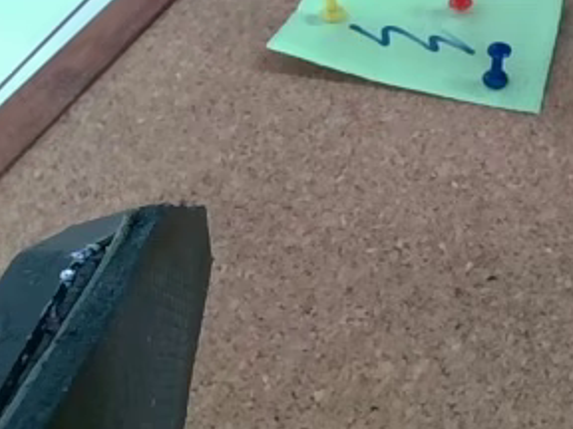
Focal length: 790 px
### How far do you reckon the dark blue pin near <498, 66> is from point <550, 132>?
24 mm

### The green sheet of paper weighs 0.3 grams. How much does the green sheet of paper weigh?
0.3 grams

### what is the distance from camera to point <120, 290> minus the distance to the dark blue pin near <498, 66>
-140 mm

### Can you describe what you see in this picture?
A cork board with a wooden frame edge has a light green paper with a squiggle and pushpins on it at the top, while a dark gripper finger reaches in at the lower left.

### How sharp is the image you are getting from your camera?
The image is somewhat soft and slightly blurry, though things are still recognisable.

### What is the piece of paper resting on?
The paper is on a cork board.

